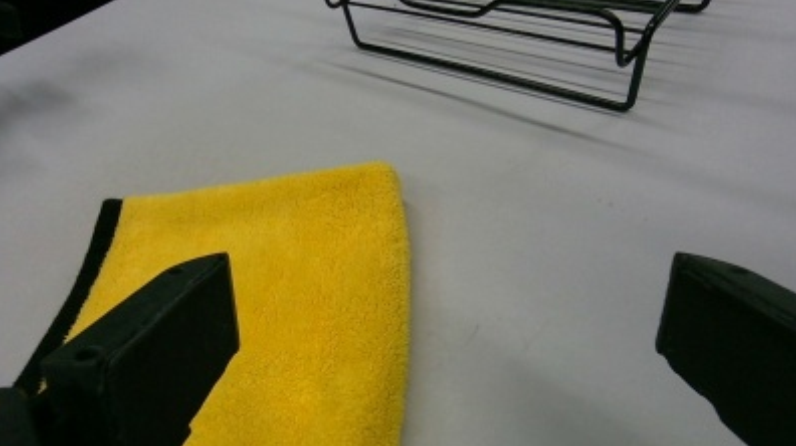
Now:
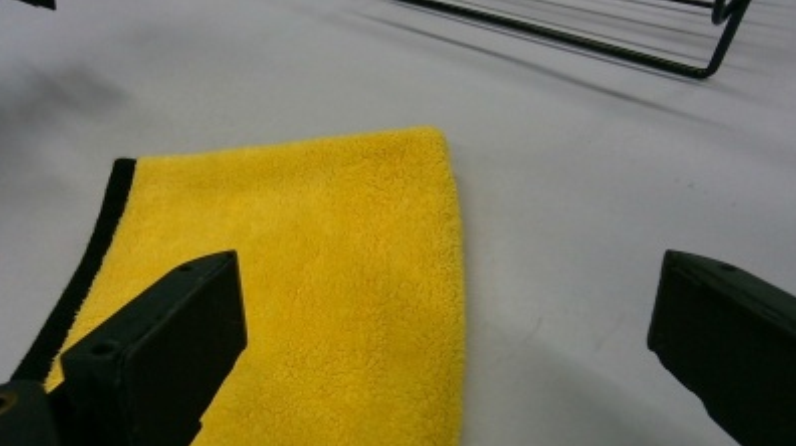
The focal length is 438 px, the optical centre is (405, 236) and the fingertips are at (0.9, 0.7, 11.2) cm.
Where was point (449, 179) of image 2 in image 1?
[396, 207]
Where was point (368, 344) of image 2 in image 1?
[322, 352]
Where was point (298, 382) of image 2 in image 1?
[260, 388]
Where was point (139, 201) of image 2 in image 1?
[125, 237]
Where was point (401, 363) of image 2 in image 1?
[349, 366]
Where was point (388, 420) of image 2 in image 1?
[335, 415]
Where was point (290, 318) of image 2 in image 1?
[255, 333]
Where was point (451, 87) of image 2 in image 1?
[407, 125]
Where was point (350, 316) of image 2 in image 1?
[308, 329]
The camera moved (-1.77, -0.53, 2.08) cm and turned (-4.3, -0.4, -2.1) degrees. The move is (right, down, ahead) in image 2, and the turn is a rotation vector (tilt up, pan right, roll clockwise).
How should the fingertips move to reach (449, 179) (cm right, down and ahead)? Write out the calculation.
In image 1: (396, 207)
Lens distortion: small
Corrected for the turn = (396, 207) rotated by (4.3, 0.4, 2.1) degrees = (401, 174)
Disparity in x = 401 - 449 = -48 px
Pixels from centre = 401 - 405 = -4 px
Depth = (focal length * move right - pixels from centre * move ahead) / disparity = (438 * (-1.77) - (-4) * 2.08) / (-48) = (-775.26 - (-8.32)) / (-48) = -766.94 / (-48) = 16.0 cm
Right of the camera = (x - centre x) * depth / focal length = (449 - 405) * 16.0 / 438 = 1.6 cm
Down from the camera = (y - centre y) * depth / focal length = (179 - 236) * 16.0 / 438 = -2.1 cm
From the fingertips = (right, down, depth) - fingertips = (1.6, -2.1, 16.0) - (0.9, 0.7, 11.2) = (0.7, -2.8, 4.8) cm
If I closed now, would that point be between the fingertips? no
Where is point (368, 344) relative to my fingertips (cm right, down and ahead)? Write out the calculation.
In image 1: (322, 352)
Lens distortion: small
Corrected for the turn = (322, 352) rotated by (4.3, 0.4, 2.1) degrees = (323, 314)
Disparity in x = 323 - 368 = -45 px
Pixels from centre = 323 - 405 = -82 px
Depth = (focal length * move right - pixels from centre * move ahead) / disparity = (438 * (-1.77) - (-82) * 2.08) / (-45) = (-775.26 - (-170.56)) / (-45) = -604.7 / (-45) = 13.4 cm
Right of the camera = (x - centre x) * depth / focal length = (368 - 405) * 13.4 / 438 = -1.1 cm
Down from the camera = (y - centre y) * depth / focal length = (344 - 236) * 13.4 / 438 = 3.3 cm
From the fingertips = (right, down, depth) - fingertips = (-1.1, 3.3, 13.4) - (0.9, 0.7, 11.2) = (-2.0, 2.6, 2.2) cm
If I closed now, would that point be between the fingertips? no
